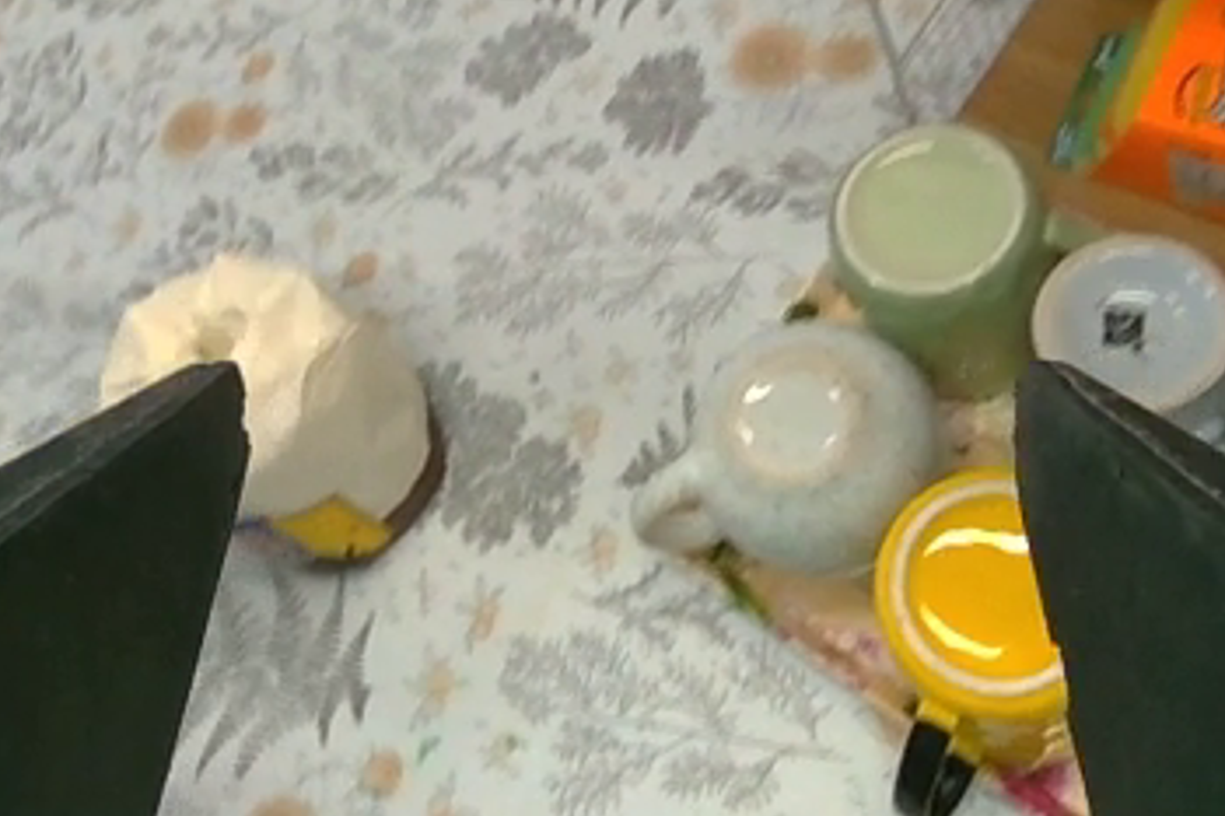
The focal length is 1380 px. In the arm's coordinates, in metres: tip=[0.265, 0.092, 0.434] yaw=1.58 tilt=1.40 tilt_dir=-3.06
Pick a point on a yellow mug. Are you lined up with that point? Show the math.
Yellow mug: pixel (960, 593)
Where the gripper would land if lowered vertically: (1059, 801)
Offset right in the image ≈ -0.014 m
Offset up in the image ≈ 0.054 m
Image right, in the arm's axes = (cos(yaw), sin(yaw)) = (cos(1.58), sin(1.58)) = (-0.009, 1.000)
Image up, in the arm's axes = (-sin(yaw), cos(yaw)) = (-1.000, -0.009)
Move = offset right · image right + offset up · image up = -0.014 · (-0.009, 1.000) + 0.054 · (-1.000, -0.009) = (-0.054, -0.014) m
Goal = tip + move = (0.265, 0.092) + (-0.054, -0.014) = (0.211, 0.078) m
Length of the move = √((-0.054)² + (-0.014)²) = 0.056 m
Lined up (within 0.02 m)? 0.056 ≥ 0.02, so no
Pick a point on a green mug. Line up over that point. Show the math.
Green mug: pixel (936, 211)
Where the gripper would land if lowered vertically: (1059, 801)
Offset right in the image ≈ -0.007 m
Offset up in the image ≈ 0.195 m
Image right, in the arm's axes = (cos(yaw), sin(yaw)) = (cos(1.58), sin(1.58)) = (-0.009, 1.000)
Image up, in the arm's axes = (-sin(yaw), cos(yaw)) = (-1.000, -0.009)
Move = offset right · image right + offset up · image up = -0.007 · (-0.009, 1.000) + 0.195 · (-1.000, -0.009) = (-0.195, -0.009) m
Goal = tip + move = (0.265, 0.092) + (-0.195, -0.009) = (0.070, 0.083) m
Length of the move = √((-0.195)² + (-0.009)²) = 0.195 m
Lined up already (within 0.02 m)? 0.195 ≥ 0.02, so no
